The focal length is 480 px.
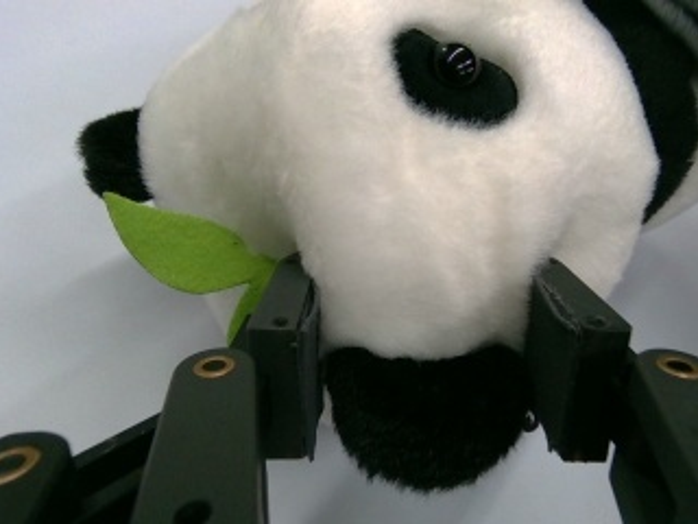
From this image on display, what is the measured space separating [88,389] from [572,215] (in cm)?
13.8

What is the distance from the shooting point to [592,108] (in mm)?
108

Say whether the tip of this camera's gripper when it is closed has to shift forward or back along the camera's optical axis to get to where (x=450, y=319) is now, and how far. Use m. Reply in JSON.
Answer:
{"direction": "back", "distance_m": 0.024}

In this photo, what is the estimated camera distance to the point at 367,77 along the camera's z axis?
95mm

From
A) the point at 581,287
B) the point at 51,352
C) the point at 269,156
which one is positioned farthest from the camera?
the point at 51,352

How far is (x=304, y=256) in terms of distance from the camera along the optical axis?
3.59 inches

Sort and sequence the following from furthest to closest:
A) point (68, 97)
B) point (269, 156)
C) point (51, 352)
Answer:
point (68, 97), point (51, 352), point (269, 156)

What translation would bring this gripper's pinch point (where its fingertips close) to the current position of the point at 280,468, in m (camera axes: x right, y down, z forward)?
(-0.036, 0.053, 0.027)

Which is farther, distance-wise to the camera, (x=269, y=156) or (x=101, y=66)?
(x=101, y=66)

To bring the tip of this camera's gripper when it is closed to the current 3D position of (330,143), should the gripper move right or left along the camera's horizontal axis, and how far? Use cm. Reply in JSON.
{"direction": "left", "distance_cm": 2.0}

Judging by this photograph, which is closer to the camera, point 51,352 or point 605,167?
point 605,167

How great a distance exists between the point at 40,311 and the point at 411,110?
0.133 metres

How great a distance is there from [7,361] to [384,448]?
0.368 feet

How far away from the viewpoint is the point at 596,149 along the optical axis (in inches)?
4.32

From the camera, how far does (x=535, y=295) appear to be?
87 millimetres

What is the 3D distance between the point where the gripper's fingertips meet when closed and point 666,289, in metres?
0.182

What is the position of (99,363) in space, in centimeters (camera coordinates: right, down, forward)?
(-7.5, 3.1, 14.6)

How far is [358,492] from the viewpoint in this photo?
14.1 centimetres

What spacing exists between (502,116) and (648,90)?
63 mm

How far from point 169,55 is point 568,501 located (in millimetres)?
258

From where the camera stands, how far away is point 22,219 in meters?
0.168

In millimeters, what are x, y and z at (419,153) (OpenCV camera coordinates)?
(12, -19, 82)

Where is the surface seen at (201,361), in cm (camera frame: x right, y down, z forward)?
(-2.2, 1.5, 7.2)

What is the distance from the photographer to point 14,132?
189 millimetres

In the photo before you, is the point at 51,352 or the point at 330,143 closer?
the point at 330,143

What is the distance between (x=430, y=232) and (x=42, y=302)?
5.18 inches

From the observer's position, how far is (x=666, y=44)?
0.404 feet
